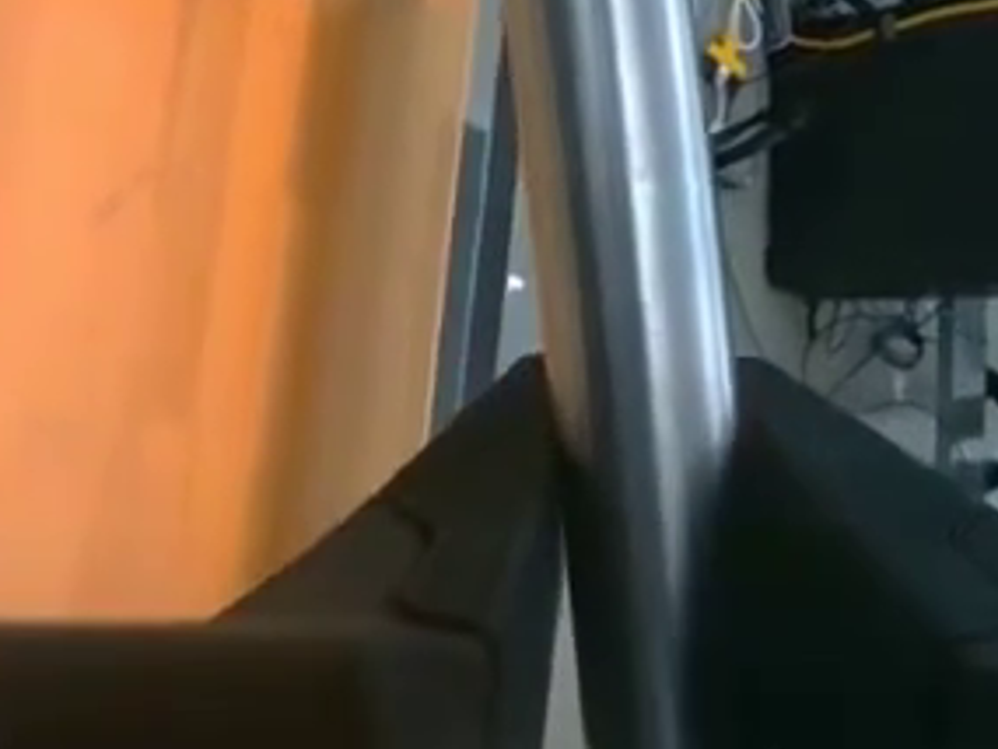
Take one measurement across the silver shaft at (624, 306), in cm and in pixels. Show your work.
Physical size ≈ 1.3 cm
Edges: (541, 316), (722, 295)
Apparent size = √((722 − 541)² + (316 − 295)²) = 182 px
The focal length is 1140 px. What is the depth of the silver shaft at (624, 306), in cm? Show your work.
Distance from the camera = focal length × physical size ÷ apparent size = 1140 × 1.3 ÷ 182 = 8.1 cm
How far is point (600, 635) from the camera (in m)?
0.08
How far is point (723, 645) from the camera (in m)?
0.08
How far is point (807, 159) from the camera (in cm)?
245.3
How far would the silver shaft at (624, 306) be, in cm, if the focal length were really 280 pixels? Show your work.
Distance from the camera = focal length × physical size ÷ apparent size = 280 × 1.3 ÷ 182 = 2.0 cm
